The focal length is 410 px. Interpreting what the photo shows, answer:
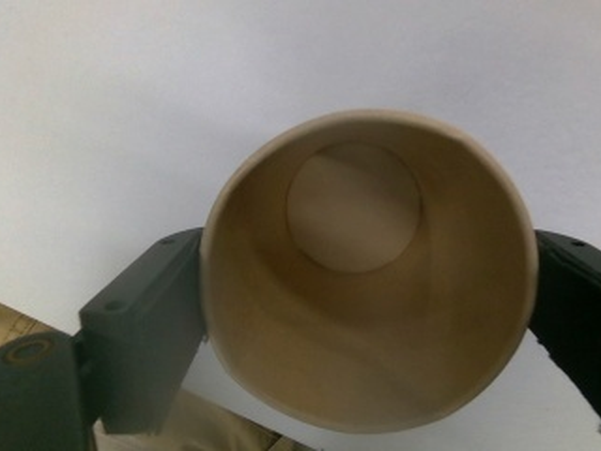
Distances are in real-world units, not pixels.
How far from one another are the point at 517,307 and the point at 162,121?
14.2 centimetres

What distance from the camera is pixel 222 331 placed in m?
0.08

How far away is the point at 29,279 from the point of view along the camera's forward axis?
0.19 metres

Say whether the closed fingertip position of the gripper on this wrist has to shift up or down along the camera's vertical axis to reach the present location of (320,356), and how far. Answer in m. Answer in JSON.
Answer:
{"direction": "down", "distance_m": 0.025}

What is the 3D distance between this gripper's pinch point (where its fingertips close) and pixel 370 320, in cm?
2.7

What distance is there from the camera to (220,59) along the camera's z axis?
0.16 m

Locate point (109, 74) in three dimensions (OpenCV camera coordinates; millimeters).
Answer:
(-73, -58, 162)

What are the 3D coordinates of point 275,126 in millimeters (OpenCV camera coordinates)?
(-10, -39, 161)

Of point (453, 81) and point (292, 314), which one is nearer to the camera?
point (292, 314)

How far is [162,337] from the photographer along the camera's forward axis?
73 millimetres

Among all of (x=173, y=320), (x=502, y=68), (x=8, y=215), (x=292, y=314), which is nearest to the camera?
(x=173, y=320)

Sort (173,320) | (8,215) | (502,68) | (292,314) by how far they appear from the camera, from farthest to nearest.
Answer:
(8,215)
(502,68)
(292,314)
(173,320)

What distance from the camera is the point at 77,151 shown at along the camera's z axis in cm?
17.1

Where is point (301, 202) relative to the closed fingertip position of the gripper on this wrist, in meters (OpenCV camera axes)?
(-0.016, -0.016, 0.053)

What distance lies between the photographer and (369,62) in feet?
0.50

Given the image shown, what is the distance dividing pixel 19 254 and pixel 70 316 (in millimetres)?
34

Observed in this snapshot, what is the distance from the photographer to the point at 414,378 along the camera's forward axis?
89 millimetres

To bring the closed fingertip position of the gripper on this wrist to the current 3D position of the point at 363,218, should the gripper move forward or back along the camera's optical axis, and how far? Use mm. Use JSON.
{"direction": "forward", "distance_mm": 52}

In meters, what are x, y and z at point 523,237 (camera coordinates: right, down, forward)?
(0.041, 0.002, 0.073)

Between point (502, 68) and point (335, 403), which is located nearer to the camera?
point (335, 403)

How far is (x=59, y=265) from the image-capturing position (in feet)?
0.60

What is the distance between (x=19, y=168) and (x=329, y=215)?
129 millimetres

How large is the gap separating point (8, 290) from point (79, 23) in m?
0.12

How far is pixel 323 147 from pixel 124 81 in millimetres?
81

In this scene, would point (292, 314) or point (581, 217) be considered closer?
point (292, 314)

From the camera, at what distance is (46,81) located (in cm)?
16.5
